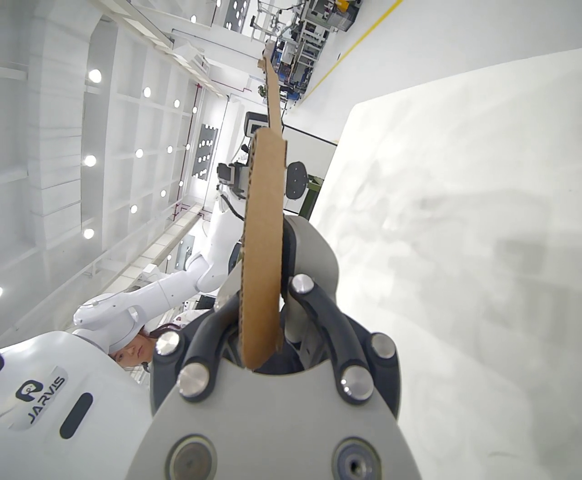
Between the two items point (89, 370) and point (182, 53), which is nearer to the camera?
point (89, 370)

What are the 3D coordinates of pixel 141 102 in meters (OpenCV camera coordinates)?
(-3.089, -2.571, 4.310)

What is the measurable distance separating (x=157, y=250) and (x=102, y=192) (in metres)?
2.099

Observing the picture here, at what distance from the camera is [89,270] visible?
14.065 ft

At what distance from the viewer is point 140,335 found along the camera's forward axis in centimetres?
88.0

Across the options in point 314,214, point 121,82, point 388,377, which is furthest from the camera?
point 121,82

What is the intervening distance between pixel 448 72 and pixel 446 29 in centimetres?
37.1

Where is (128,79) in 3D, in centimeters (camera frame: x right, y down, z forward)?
(-308.6, -278.8, 389.0)

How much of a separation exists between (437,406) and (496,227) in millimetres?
179

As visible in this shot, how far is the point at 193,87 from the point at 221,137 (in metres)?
1.454

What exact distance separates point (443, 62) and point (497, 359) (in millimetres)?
1644

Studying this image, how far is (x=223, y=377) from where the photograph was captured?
2.29 inches

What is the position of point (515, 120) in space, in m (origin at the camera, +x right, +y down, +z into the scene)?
(0.214, -0.099, 0.186)

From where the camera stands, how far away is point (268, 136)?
0.090 metres

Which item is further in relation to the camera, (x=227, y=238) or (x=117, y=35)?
(x=117, y=35)

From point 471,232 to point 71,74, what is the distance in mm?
5023

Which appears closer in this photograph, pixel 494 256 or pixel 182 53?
pixel 494 256

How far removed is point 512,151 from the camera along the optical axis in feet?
0.605

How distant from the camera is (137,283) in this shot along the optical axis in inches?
191.43

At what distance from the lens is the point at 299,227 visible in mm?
104

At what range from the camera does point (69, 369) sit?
1.021ft

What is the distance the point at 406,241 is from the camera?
293mm

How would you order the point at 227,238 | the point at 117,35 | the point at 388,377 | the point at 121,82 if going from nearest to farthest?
the point at 388,377 < the point at 227,238 < the point at 117,35 < the point at 121,82
